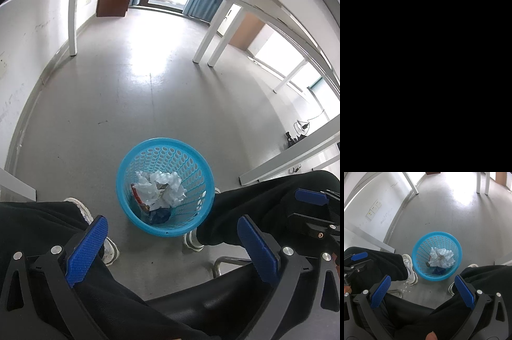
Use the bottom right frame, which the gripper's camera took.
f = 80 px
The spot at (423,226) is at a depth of 791 mm.
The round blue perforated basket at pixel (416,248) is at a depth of 462 mm.
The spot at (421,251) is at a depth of 513 mm.
